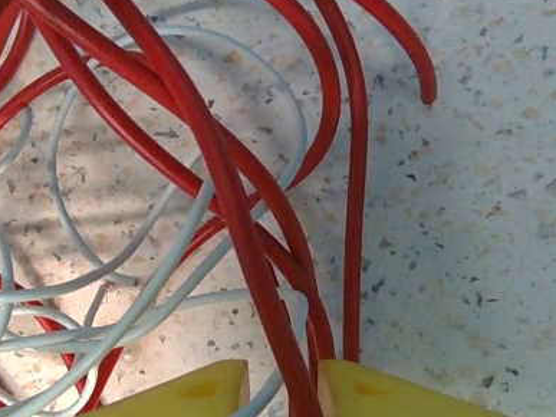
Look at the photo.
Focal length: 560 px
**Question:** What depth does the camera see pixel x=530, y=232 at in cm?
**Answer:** Roughly 11.2 cm

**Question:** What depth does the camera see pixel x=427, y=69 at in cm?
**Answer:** Roughly 10.9 cm

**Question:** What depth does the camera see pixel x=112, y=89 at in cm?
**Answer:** Roughly 12.9 cm

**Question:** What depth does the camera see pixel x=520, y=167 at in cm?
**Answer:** Roughly 11.2 cm

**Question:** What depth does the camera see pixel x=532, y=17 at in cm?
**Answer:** Roughly 11.0 cm

